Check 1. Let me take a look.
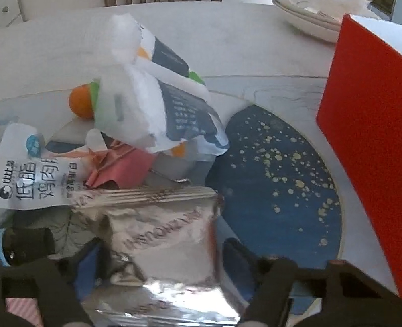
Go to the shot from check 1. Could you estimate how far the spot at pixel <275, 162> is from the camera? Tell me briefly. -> 23.0 cm or so.
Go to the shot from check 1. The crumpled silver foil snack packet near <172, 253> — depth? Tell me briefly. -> I'd say 13.1 cm.
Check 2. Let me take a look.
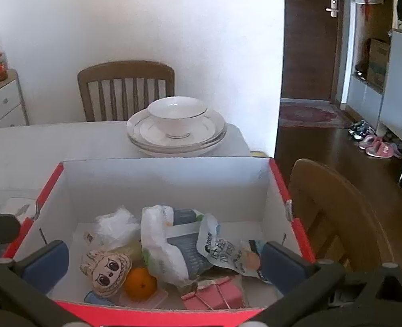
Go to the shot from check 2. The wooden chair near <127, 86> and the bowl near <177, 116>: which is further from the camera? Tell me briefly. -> It's the wooden chair.
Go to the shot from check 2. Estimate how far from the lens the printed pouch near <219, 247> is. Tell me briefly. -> Around 31.2 cm.
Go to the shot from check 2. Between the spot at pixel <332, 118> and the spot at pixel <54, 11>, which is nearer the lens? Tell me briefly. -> That's the spot at pixel <54, 11>.
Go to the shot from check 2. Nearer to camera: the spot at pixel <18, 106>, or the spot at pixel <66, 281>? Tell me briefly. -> That's the spot at pixel <66, 281>.
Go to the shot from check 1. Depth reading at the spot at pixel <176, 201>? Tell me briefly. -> It's 14.9 cm away.
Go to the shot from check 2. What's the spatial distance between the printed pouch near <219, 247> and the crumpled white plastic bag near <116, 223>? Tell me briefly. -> Close to 11.6 cm.
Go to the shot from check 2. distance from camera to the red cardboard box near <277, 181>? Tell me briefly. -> 33.3 cm from the camera.
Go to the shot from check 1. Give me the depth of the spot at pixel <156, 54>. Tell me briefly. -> I'd say 18.9 cm.
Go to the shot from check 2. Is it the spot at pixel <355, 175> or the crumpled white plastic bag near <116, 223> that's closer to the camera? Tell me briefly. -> The crumpled white plastic bag near <116, 223>, it seems.
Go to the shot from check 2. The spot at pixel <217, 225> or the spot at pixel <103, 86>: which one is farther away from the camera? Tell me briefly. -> The spot at pixel <103, 86> is the more distant one.
